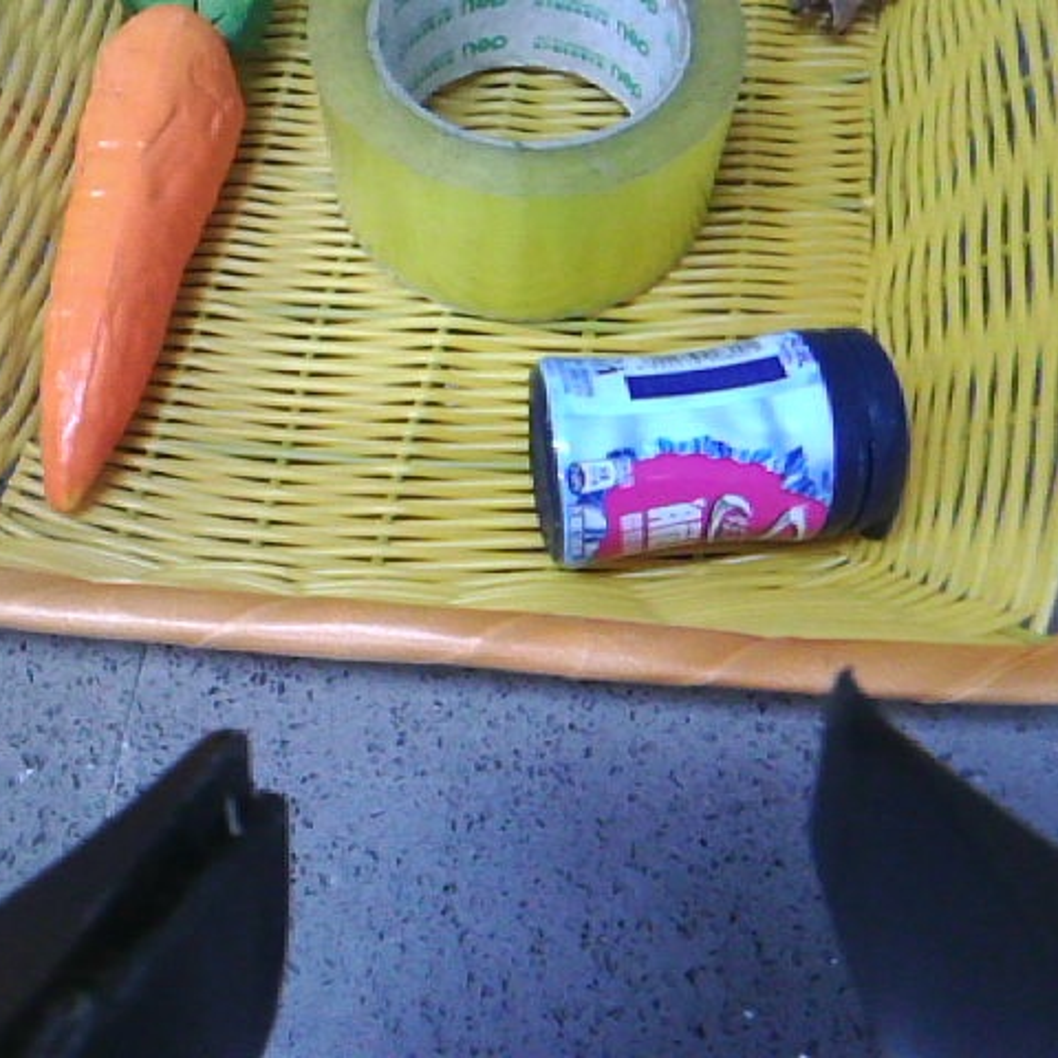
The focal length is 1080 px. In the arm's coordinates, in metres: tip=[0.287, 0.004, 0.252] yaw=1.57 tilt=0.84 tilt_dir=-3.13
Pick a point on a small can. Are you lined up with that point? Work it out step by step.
Small can: pixel (717, 448)
Going straight down, the gripper lands at: (559, 941)
Gap right in the image ≈ 0.037 m
Gap up in the image ≈ 0.090 m
Image right, in the arm's axes = (cos(yaw), sin(yaw)) = (cos(1.57), sin(1.57)) = (0.001, 1.000)
Image up, in the arm's axes = (-sin(yaw), cos(yaw)) = (-1.000, 0.001)
Move = gap right * image right + gap up * image up = 0.037 * (0.001, 1.000) + 0.090 * (-1.000, 0.001) = (-0.090, 0.037) m
Goal = tip + move = (0.287, 0.004) + (-0.090, 0.037) = (0.197, 0.041) m
Length of the move = sqrt((-0.090)^2 + 0.037^2) = 0.097 m
Lined up (within 0.02 m)? 0.097 >= 0.02, so no
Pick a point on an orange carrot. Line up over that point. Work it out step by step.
Orange carrot: pixel (135, 232)
Going straight down, the gripper lands at: (559, 941)
Gap right in the image ≈ -0.101 m
Gap up in the image ≈ 0.164 m
Image right, in the arm's axes = (cos(yaw), sin(yaw)) = (cos(1.57), sin(1.57)) = (0.001, 1.000)
Image up, in the arm's axes = (-sin(yaw), cos(yaw)) = (-1.000, 0.001)
Move = gap right * image right + gap up * image up = -0.101 * (0.001, 1.000) + 0.164 * (-1.000, 0.001) = (-0.164, -0.101) m
Goal = tip + move = (0.287, 0.004) + (-0.164, -0.101) = (0.123, -0.097) m
Length of the move = sqrt((-0.164)^2 + (-0.101)^2) = 0.193 m
Lined up to begin with (within 0.02 m)? 0.193 >= 0.02, so no
